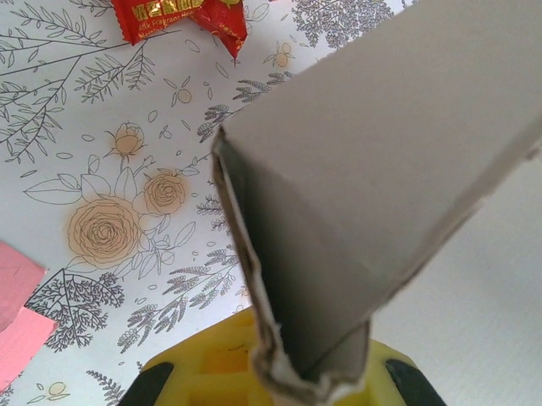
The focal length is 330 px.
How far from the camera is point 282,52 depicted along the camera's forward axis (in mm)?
261

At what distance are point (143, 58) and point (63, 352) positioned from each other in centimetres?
17.7

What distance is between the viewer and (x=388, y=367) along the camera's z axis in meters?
0.060

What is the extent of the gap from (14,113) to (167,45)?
9.4cm

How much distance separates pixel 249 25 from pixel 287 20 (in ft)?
0.125

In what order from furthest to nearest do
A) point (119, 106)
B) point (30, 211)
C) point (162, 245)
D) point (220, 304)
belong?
1. point (220, 304)
2. point (162, 245)
3. point (119, 106)
4. point (30, 211)

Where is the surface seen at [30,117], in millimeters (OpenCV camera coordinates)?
(-126, -44, 169)

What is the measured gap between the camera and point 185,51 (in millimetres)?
215

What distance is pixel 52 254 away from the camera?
7.03 inches

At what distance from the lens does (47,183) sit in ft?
0.574

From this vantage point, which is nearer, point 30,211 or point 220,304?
point 30,211

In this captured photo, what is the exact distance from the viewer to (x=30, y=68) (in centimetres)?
16.7

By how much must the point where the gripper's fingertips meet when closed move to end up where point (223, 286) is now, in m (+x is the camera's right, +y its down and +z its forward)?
(-0.039, 0.027, 0.150)

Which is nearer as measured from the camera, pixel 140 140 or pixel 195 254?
pixel 140 140

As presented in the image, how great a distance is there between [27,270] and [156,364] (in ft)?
0.483

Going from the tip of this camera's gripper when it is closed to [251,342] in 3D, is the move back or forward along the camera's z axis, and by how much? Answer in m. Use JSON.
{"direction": "back", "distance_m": 0.022}

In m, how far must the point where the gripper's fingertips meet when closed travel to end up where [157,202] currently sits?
0.144

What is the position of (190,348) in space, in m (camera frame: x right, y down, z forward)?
(-0.018, 0.031, 0.069)

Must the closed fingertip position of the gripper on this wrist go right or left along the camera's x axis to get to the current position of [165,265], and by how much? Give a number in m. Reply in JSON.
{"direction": "left", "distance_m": 0.073}

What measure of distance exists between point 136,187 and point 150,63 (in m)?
0.077

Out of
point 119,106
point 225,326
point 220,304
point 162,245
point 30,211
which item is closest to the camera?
point 225,326

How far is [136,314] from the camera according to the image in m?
0.207

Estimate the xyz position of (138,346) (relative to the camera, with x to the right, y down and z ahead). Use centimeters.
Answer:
(-8.6, 9.1, 20.9)

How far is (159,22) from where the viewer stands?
175 mm

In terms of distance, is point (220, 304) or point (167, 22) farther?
point (220, 304)

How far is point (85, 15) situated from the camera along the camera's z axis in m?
0.180
